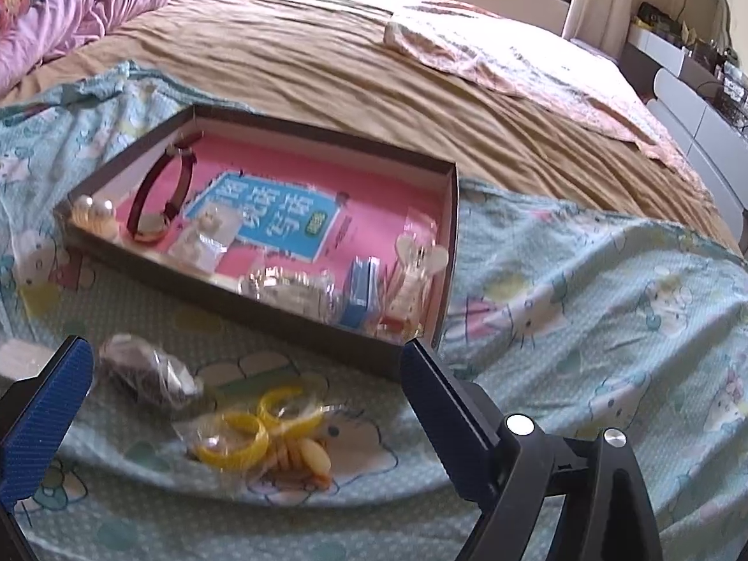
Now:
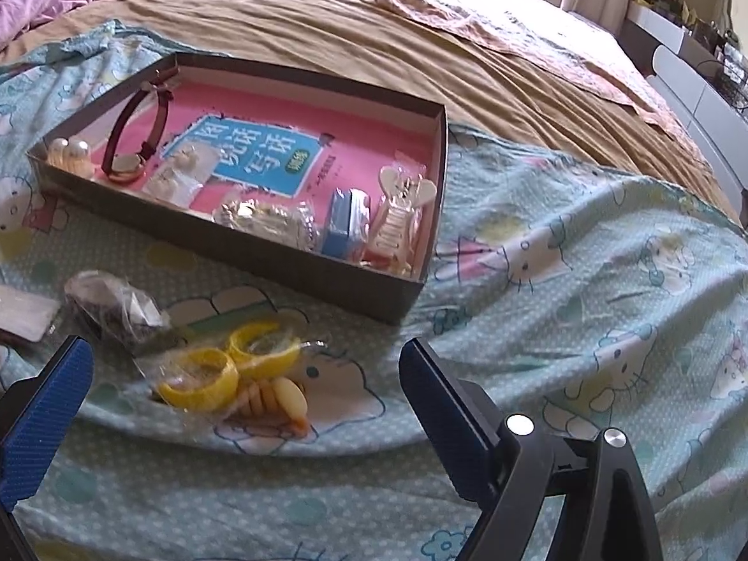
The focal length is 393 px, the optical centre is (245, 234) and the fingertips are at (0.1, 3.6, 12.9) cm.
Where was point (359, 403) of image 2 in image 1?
[375, 457]
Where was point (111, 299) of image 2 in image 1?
[146, 365]
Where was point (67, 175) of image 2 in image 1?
[94, 237]
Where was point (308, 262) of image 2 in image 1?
[329, 332]
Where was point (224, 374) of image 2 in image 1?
[257, 439]
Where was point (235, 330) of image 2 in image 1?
[263, 395]
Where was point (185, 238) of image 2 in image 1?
[212, 303]
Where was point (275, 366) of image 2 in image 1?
[302, 430]
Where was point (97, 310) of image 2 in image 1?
[133, 376]
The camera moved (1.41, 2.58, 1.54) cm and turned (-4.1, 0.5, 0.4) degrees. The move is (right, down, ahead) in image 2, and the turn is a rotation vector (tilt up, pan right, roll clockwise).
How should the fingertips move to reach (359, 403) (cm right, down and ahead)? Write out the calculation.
Same point in image 1: (375, 457)
Lens distortion: too large to triangulate
Depth by eye ≈ 18.2 cm
Right of the camera ≈ 5.8 cm
Down from the camera ≈ 8.6 cm
From the fingertips = (right, down, depth) - fingertips = (5.8, 8.6, 18.2) - (0.1, 3.6, 12.9) = (5.7, 5.0, 5.3) cm
Would the fingertips close on that exact spot? no
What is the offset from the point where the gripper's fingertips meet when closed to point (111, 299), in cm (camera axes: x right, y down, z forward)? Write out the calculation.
Same point in image 1: (146, 365)
Lens distortion: too large to triangulate
Depth by eye ≈ 19.7 cm
Right of the camera ≈ -7.1 cm
Down from the camera ≈ 3.4 cm
From the fingertips = (right, down, depth) - fingertips = (-7.1, 3.4, 19.7) - (0.1, 3.6, 12.9) = (-7.2, -0.2, 6.8) cm
Would the fingertips close on that exact spot? no
